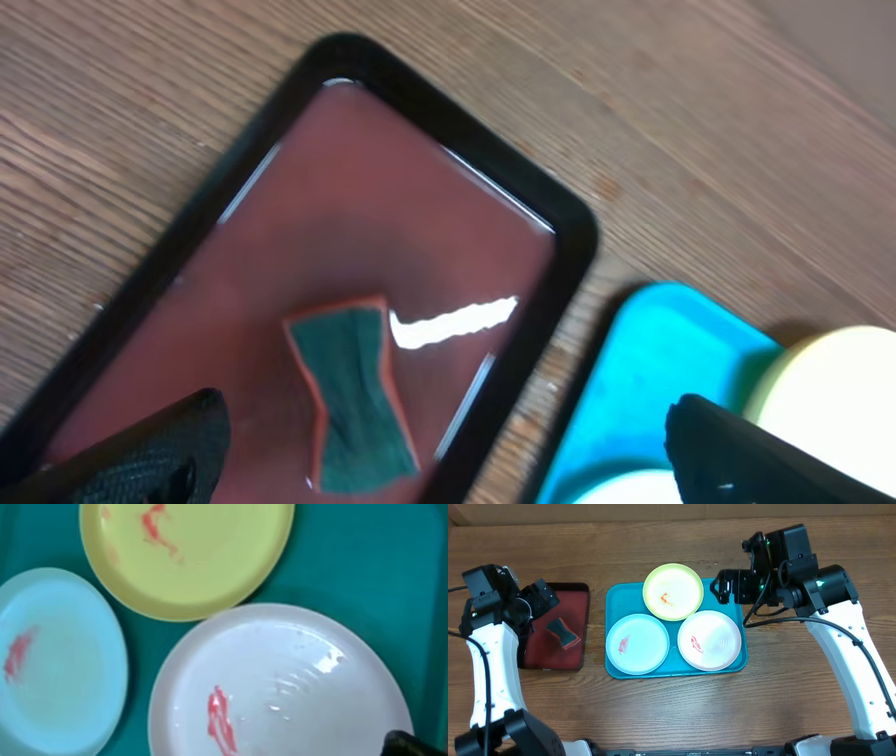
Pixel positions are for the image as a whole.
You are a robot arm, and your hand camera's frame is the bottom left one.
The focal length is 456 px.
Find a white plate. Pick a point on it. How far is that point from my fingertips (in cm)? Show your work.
Where the fingertips would meet: pixel (157, 754), depth ~ 9.5 cm
White plate: pixel (302, 716), depth ~ 32.6 cm
Forward = object depth - fingertip depth = 32.6 - 9.5 = 23.1 cm
Right of the fingertips ~ 10.4 cm
Down from the fingertips ~ 5.8 cm
Distance = sqrt(forward**2 + right**2 + down**2) = sqrt(23.1**2 + 10.4**2 + 5.8**2) = 26.0 cm
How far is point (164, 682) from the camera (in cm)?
36.1
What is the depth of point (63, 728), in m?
0.42
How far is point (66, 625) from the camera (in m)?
0.43
